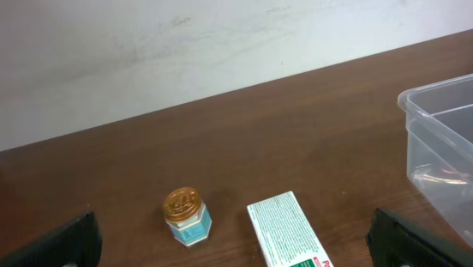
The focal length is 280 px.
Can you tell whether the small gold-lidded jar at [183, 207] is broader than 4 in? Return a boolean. false
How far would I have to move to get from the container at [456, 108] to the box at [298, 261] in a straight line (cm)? 22.3
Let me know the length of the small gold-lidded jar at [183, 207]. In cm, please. 5.9
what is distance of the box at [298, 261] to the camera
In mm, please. 222
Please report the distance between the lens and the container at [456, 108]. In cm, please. 28.1
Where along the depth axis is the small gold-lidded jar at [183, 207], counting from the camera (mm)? 281
